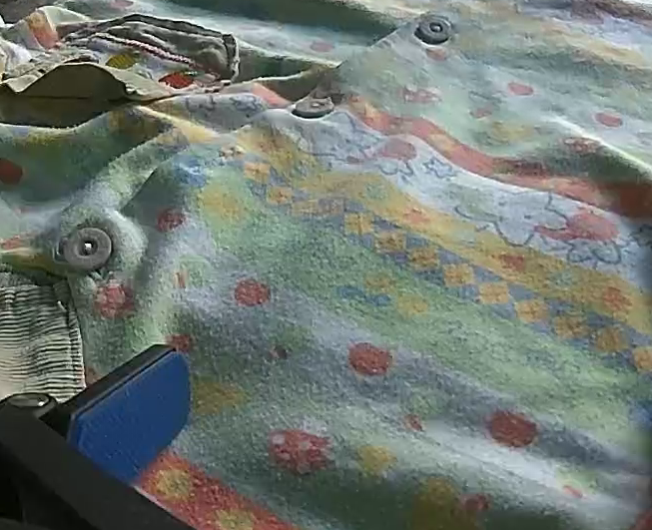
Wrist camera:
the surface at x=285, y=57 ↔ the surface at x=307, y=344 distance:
133 millimeters
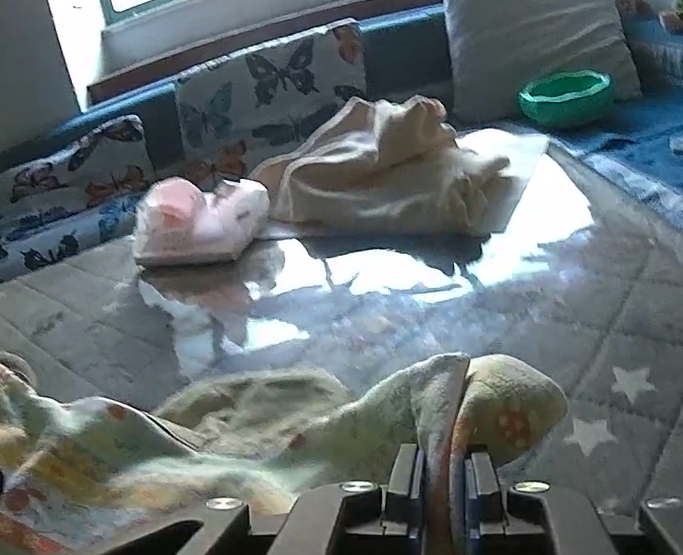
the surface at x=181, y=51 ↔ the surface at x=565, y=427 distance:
2256 millimeters
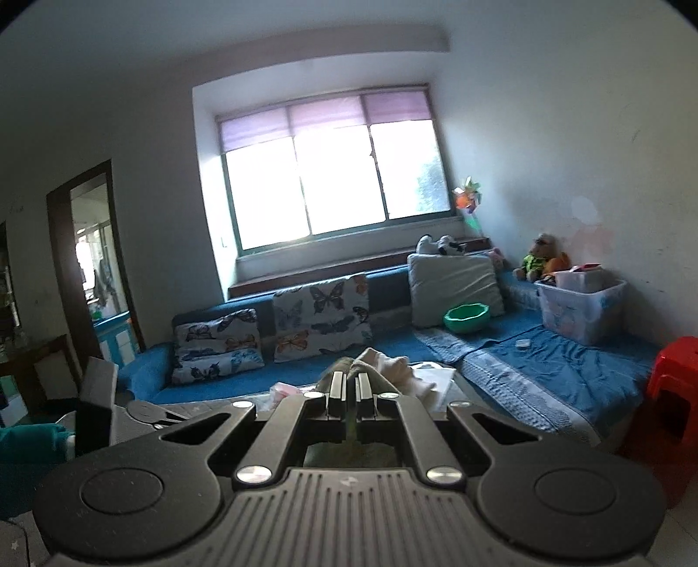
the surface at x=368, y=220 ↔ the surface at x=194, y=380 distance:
2022 millimeters
